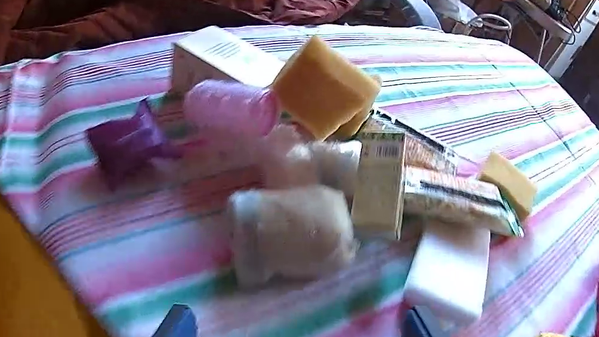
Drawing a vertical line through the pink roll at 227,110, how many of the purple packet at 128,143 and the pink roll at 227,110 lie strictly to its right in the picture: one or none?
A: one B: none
B: none
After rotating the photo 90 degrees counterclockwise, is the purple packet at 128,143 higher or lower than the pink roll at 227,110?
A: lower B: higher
A: lower
